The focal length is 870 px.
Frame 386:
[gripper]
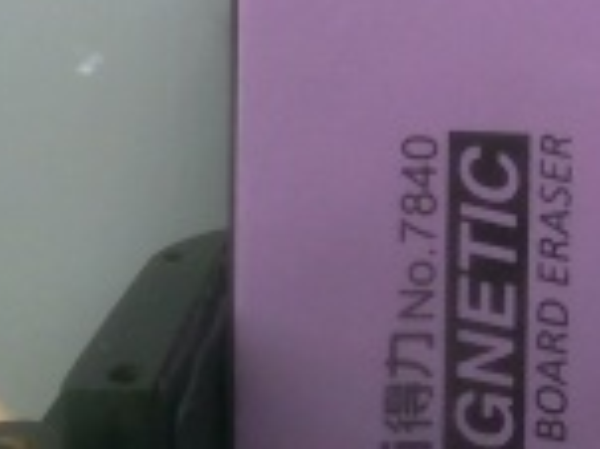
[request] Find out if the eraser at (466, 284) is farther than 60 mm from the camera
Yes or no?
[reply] yes
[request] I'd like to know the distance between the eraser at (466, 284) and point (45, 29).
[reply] 57 mm
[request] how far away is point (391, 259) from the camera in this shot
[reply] 79 mm
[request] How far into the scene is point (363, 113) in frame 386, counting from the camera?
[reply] 80 mm
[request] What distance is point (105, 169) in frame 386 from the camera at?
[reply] 104 mm
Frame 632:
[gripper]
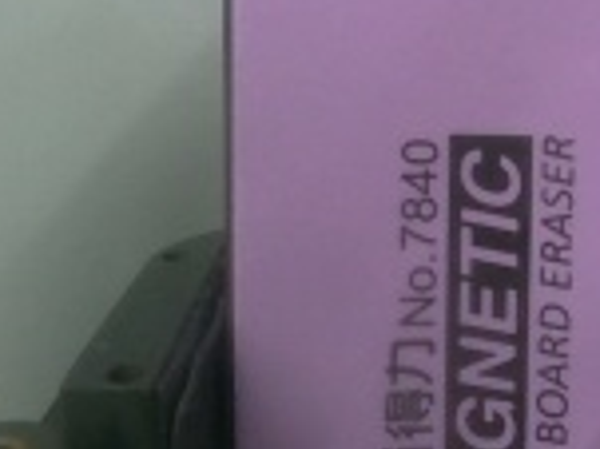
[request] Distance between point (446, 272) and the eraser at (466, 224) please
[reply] 5 mm
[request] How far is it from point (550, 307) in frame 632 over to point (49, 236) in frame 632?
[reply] 76 mm
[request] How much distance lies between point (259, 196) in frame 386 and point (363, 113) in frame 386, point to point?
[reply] 12 mm
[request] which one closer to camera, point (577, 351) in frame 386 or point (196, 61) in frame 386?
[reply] point (577, 351) in frame 386
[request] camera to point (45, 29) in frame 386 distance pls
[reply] 102 mm
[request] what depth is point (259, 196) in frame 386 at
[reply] 80 mm
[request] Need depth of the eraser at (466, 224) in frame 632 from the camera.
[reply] 80 mm
